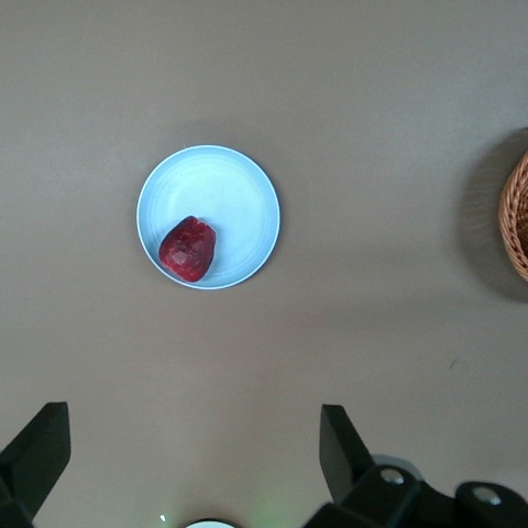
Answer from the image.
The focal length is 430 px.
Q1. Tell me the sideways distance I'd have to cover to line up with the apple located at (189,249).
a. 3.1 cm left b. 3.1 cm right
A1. a.

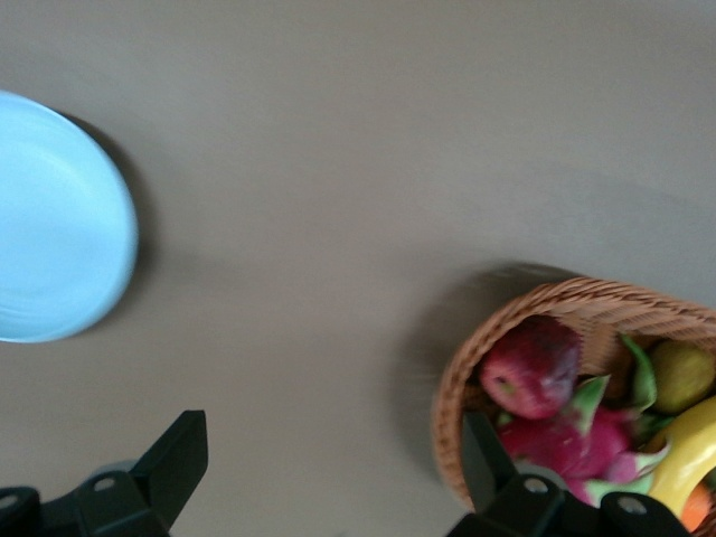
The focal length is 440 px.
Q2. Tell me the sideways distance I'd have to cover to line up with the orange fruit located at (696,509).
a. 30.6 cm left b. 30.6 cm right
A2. b.

